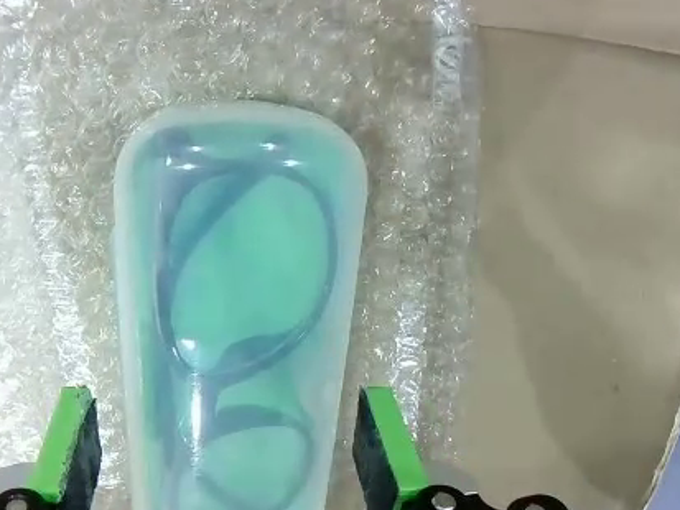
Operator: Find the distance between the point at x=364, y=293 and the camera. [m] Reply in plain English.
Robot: From the viewpoint of this photo, the point at x=364, y=293 is 0.174 m away.
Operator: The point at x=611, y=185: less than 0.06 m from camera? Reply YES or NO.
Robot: NO
